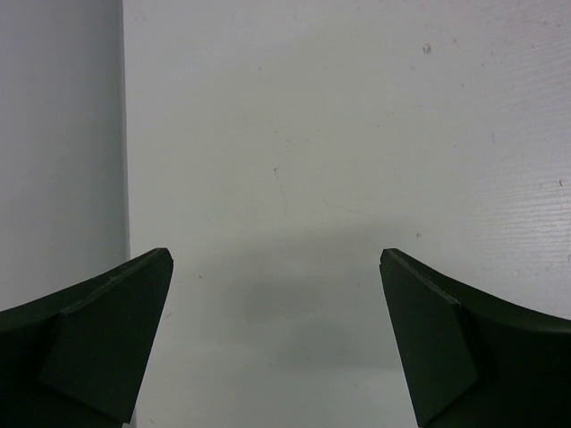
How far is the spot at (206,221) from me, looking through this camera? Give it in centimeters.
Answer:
31.8 centimeters.
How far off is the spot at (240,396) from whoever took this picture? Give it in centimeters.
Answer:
28.8 centimeters.
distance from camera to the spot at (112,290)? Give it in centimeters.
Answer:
10.1 centimeters.
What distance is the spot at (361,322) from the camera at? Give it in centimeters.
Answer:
24.7 centimeters.
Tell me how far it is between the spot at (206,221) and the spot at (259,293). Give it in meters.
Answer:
0.084 meters.
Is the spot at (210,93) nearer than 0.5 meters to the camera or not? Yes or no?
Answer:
Yes.
